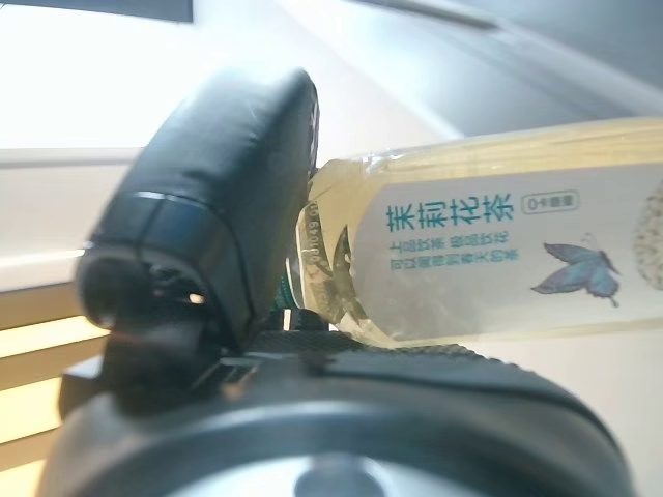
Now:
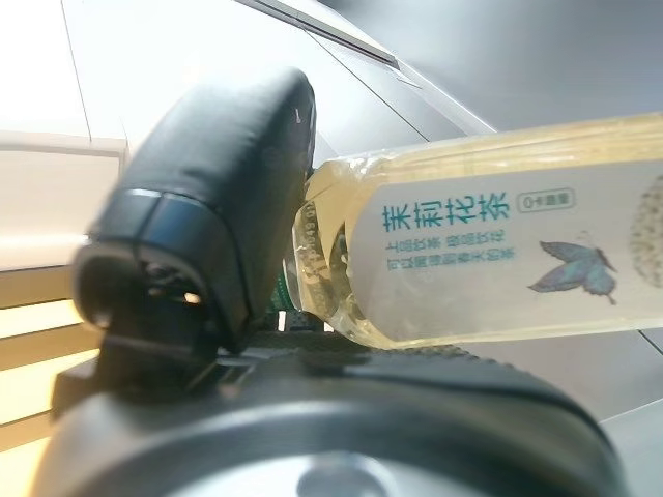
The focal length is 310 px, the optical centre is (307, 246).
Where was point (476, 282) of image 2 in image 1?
moved
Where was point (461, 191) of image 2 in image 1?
moved
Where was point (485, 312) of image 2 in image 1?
moved
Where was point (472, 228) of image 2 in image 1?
moved
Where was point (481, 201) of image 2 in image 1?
moved
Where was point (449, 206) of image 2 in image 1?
moved
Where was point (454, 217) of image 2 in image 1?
moved
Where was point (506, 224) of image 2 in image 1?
moved
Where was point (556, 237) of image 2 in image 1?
moved
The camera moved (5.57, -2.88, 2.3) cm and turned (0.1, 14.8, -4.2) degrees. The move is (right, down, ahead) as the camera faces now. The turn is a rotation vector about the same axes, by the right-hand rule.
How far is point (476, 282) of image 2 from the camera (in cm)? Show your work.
Same point in image 1: it moved, so can't triangulate
Estimated depth ≈ 8.1 cm
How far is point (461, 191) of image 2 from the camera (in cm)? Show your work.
Same point in image 1: it moved, so can't triangulate
Estimated depth ≈ 7.9 cm
